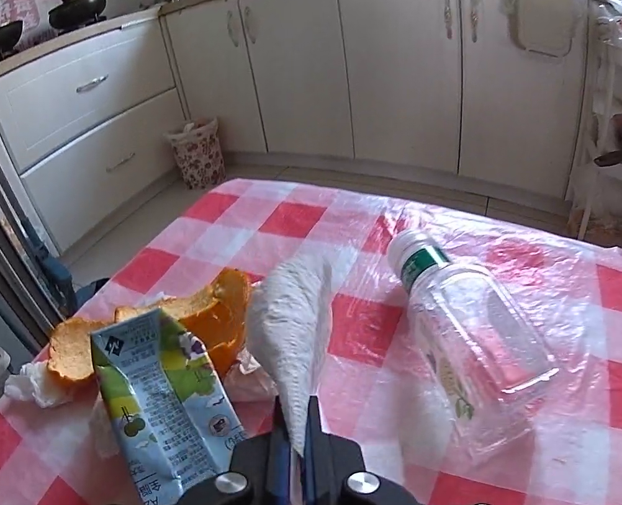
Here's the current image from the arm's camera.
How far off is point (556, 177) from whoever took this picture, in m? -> Estimated at 0.992 meters.
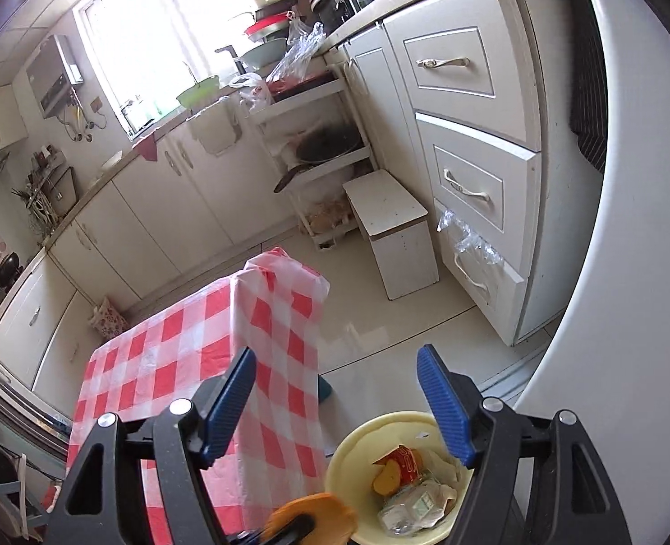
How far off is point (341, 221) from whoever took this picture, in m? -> Estimated at 1.106 meters.
